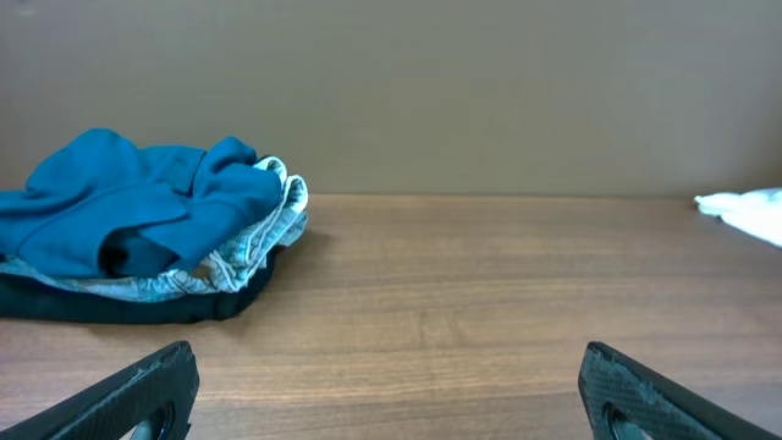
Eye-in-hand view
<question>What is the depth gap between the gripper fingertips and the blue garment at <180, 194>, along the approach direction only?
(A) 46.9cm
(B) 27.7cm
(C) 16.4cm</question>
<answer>B</answer>
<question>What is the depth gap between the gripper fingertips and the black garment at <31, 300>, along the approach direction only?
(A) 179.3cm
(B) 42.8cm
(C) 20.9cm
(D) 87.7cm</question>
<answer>C</answer>
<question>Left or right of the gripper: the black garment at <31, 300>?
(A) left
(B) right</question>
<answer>A</answer>
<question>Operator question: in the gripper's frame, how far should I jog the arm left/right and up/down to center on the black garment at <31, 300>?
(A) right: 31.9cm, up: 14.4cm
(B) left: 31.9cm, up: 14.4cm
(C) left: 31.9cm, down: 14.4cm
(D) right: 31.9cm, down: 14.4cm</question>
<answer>C</answer>
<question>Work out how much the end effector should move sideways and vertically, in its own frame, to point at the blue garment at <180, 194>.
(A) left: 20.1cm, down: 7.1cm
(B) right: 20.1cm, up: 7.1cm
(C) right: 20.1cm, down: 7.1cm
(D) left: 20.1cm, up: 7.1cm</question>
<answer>A</answer>
